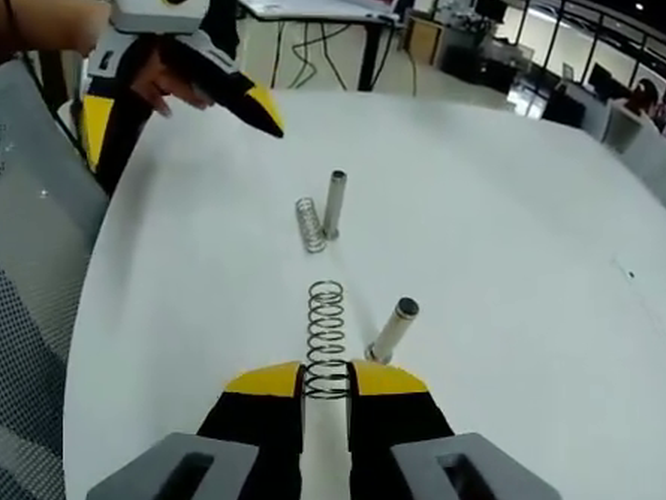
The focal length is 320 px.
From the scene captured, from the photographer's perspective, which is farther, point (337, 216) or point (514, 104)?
point (514, 104)

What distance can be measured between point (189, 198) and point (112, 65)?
5.69 inches

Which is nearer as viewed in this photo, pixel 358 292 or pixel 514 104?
pixel 358 292

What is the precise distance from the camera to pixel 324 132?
0.397 metres

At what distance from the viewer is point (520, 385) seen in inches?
7.19

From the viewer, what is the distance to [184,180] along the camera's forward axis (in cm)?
28.8

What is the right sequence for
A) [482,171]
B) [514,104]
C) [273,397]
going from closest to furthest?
[273,397] < [482,171] < [514,104]

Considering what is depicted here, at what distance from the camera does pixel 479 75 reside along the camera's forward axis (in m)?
3.643

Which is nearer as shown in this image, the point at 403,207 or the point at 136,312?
the point at 136,312

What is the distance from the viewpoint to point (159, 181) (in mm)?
282

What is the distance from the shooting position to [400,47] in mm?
4020

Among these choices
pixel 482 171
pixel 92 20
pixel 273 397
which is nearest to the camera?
pixel 273 397

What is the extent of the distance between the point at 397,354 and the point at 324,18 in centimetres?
51.5

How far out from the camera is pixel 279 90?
1.636ft

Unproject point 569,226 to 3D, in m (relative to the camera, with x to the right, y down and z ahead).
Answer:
(0.317, -0.024, 0.337)

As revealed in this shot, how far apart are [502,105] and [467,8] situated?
5.784ft

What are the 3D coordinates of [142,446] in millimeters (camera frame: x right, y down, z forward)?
(-100, 110, 125)

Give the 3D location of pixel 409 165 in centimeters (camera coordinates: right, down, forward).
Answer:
(9.3, -10.1, 36.6)

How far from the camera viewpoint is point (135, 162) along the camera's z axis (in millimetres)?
301

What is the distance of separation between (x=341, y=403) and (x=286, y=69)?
3102 millimetres

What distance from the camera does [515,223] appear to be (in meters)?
0.317

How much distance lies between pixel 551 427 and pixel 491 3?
4945 mm

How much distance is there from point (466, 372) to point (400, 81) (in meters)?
3.543
